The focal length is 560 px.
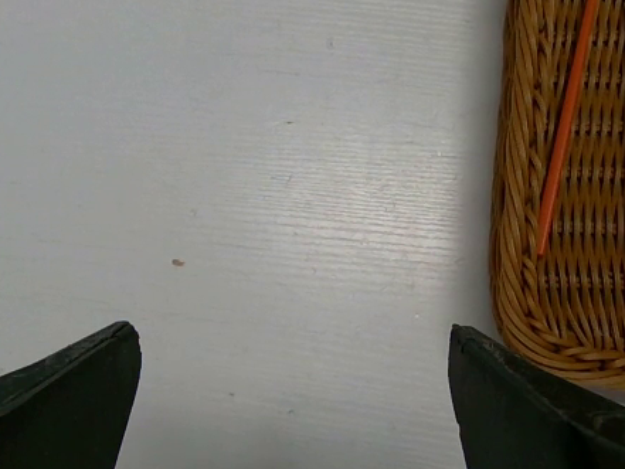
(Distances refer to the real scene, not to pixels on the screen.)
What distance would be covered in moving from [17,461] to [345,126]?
0.260 m

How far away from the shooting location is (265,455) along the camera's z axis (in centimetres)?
29.4

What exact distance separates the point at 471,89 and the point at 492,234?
3.43 inches

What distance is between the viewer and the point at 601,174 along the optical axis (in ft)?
0.969

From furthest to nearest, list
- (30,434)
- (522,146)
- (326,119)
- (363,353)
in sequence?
(326,119) > (363,353) > (522,146) > (30,434)

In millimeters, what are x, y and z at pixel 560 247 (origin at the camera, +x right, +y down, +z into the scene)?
(130, 7, 291)

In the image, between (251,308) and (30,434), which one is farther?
(251,308)

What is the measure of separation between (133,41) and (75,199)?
0.325 ft

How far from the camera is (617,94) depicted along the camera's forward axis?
0.302 m

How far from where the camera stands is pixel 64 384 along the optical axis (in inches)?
4.09

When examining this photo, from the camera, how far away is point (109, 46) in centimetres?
33.6

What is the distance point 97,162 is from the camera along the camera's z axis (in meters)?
0.326

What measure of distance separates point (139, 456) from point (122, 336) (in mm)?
196

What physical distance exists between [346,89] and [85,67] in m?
0.155

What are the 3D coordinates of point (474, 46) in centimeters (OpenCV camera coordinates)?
(9.1, -10.6, 32.1)

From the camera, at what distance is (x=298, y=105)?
32.2cm

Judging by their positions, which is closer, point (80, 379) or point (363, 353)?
point (80, 379)

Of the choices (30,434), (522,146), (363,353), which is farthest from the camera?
(363,353)

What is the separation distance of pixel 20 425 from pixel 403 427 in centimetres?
23.6

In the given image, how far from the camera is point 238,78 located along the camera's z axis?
327mm

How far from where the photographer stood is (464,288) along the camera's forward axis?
0.987 feet

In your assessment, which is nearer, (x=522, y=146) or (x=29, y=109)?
(x=522, y=146)

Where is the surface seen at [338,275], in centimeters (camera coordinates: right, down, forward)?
(1.4, 2.3, 30.7)
